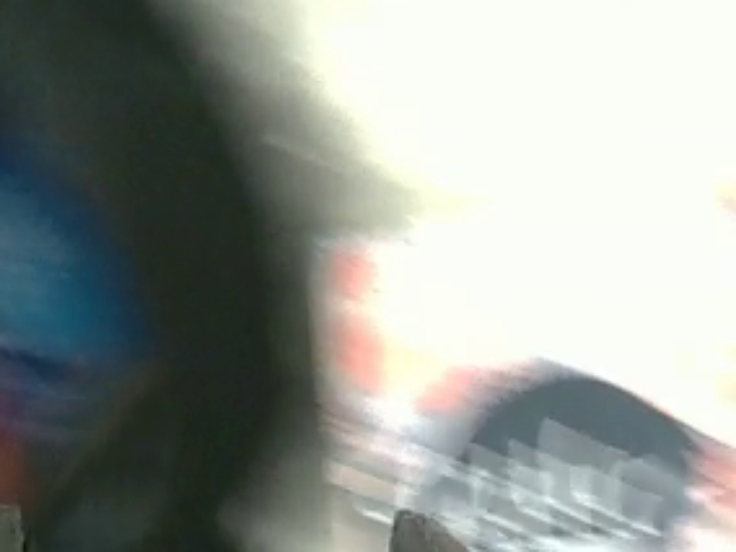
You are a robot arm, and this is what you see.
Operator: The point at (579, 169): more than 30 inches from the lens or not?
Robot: No
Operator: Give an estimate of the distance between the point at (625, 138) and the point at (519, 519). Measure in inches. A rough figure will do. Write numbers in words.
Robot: Five inches
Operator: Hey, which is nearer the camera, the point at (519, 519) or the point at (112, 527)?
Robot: The point at (519, 519)
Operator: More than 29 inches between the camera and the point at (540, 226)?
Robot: No
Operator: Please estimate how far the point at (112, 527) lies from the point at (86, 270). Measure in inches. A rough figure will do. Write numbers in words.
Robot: Four inches
